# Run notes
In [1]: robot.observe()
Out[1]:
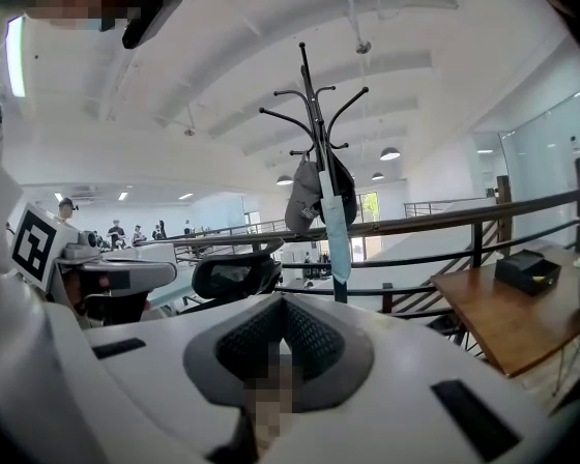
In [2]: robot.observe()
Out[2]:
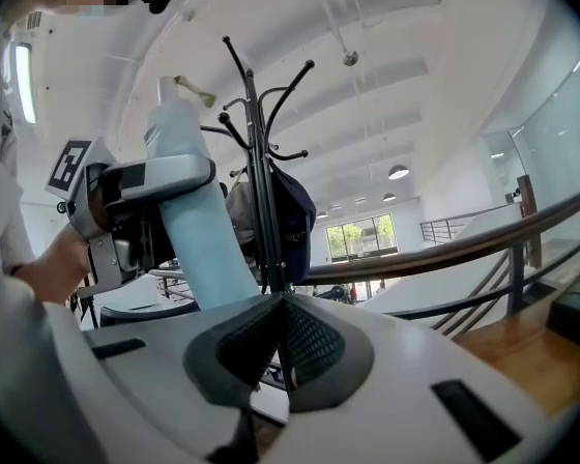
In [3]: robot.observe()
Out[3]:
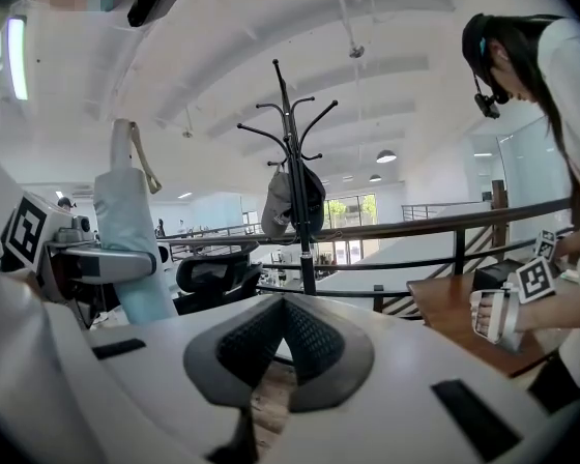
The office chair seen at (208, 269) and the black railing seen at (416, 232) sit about 95cm from each other.
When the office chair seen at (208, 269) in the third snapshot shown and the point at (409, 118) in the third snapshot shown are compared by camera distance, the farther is the point at (409, 118) in the third snapshot shown.
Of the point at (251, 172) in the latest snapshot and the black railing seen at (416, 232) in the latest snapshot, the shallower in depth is the black railing seen at (416, 232) in the latest snapshot.
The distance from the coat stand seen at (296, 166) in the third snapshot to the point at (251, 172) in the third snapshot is 544cm.
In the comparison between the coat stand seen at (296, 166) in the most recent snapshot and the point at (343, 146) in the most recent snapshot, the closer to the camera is the coat stand seen at (296, 166) in the most recent snapshot.
